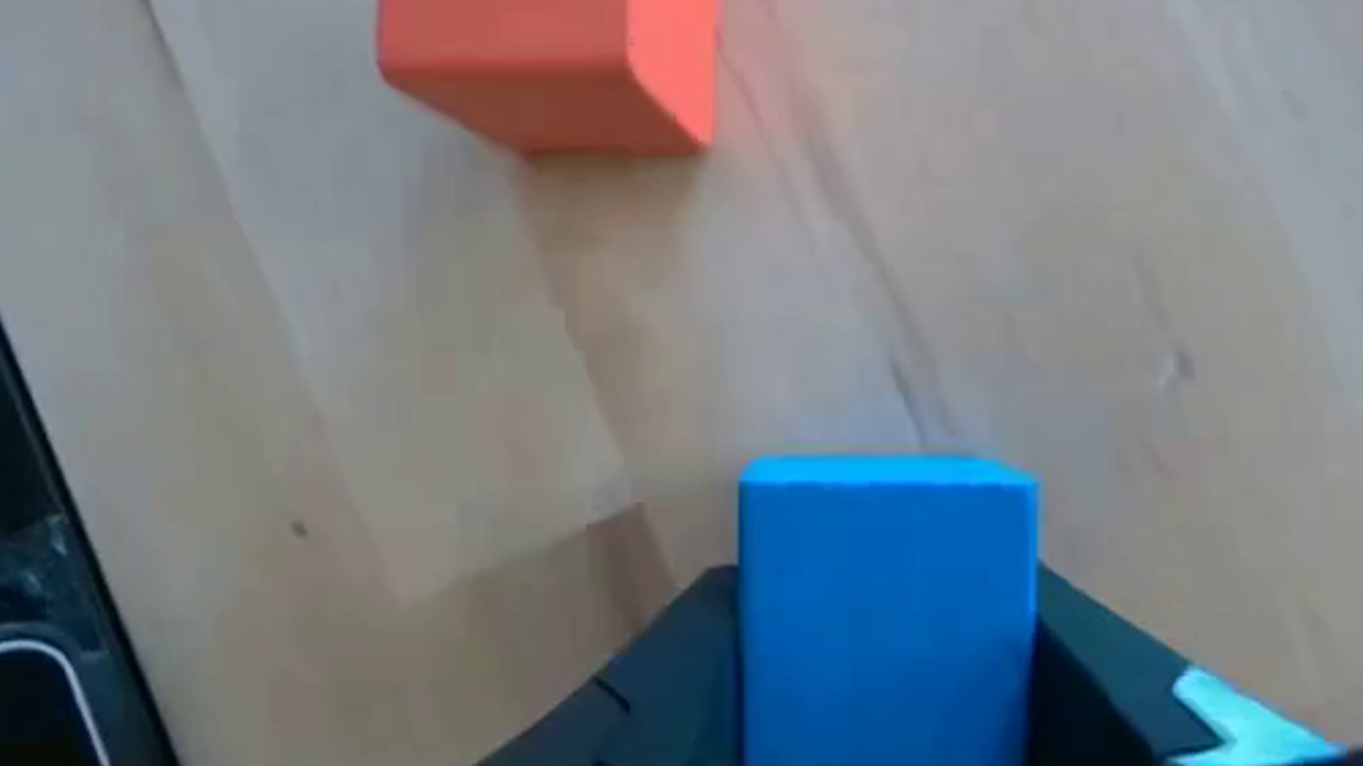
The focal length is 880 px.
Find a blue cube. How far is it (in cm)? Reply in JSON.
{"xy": [889, 541], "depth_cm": 8.6}
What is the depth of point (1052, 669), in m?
0.080
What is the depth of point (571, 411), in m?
0.123
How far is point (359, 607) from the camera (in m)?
0.132
